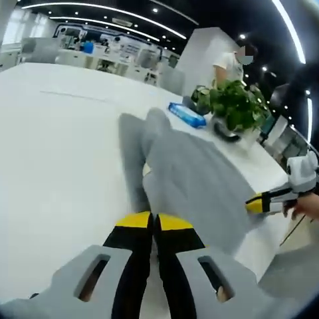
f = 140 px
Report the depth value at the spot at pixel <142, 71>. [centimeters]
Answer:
233.1 cm
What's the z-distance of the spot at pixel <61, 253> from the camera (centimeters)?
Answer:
8.9 cm
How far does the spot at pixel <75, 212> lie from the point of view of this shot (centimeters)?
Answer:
13.0 cm
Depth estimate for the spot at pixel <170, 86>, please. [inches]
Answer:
83.6 in
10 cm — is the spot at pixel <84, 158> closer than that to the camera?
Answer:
no
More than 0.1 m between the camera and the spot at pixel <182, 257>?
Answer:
no
